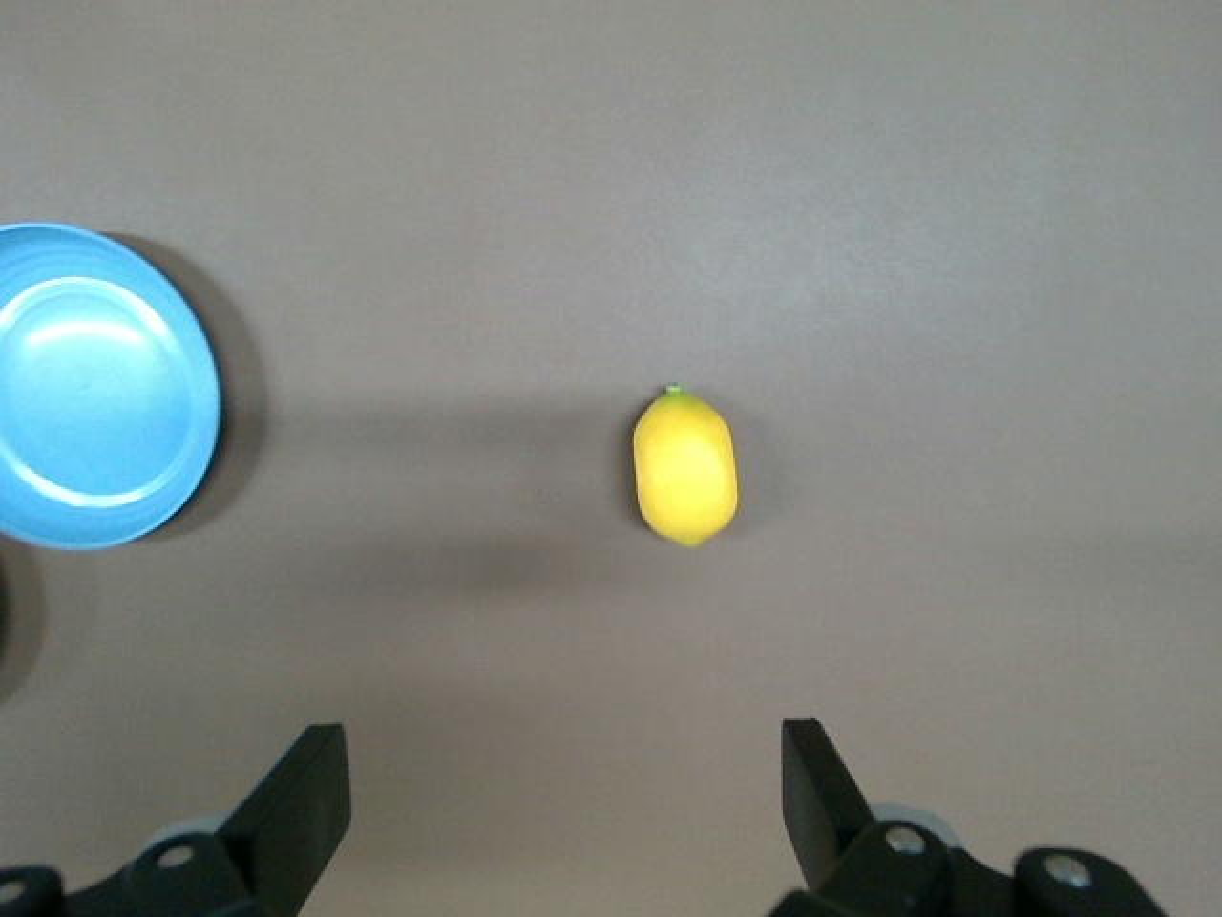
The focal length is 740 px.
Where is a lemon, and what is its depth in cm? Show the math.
Position in the image: (684, 469)
Edges: (678, 386), (691, 544)
Size in the image = √((691 - 678)² + (544 - 386)²) = 159 px
Real size ≈ 9.1 cm
Depth = focal length · real size / size in the image = 740 · 9.1 / 159 = 42.4 cm
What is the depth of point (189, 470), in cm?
45.3
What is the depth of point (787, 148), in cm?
42.3
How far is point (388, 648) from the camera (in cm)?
48.9
